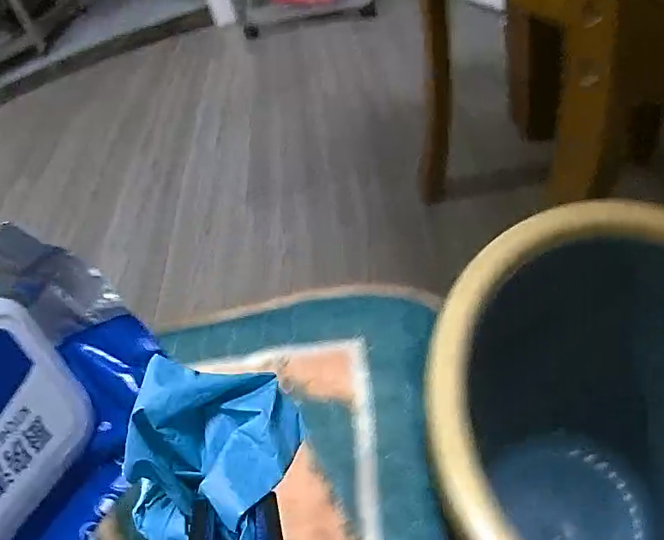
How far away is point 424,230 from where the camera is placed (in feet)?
2.307

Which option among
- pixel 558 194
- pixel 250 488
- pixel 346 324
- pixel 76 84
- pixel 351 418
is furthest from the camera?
pixel 76 84

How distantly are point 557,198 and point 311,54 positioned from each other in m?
0.929

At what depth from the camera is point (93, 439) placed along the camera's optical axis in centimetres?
17.3

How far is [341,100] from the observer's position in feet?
3.193

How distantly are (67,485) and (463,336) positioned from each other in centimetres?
19.5

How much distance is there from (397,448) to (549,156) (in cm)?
67.7

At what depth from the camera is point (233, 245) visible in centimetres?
74.0

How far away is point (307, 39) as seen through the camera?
1.220m

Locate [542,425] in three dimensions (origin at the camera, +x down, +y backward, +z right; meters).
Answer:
(0.131, -0.443, 0.197)

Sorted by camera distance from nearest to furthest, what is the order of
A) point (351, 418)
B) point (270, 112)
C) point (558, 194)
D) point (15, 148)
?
point (351, 418)
point (558, 194)
point (270, 112)
point (15, 148)

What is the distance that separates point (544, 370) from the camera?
0.394 m

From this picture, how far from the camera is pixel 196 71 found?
121.0cm

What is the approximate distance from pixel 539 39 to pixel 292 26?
2.648ft

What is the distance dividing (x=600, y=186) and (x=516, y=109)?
0.561 meters

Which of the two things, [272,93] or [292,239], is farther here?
[272,93]

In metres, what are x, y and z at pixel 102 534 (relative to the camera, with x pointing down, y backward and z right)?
(0.141, -0.240, -0.123)

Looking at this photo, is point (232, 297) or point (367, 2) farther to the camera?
point (367, 2)

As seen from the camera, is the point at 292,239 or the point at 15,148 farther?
the point at 15,148

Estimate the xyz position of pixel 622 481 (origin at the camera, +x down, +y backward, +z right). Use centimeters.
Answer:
(17.8, -41.9, 28.5)

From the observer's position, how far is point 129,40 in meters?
1.548

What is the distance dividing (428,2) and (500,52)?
0.600m

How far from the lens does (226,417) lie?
0.401 feet
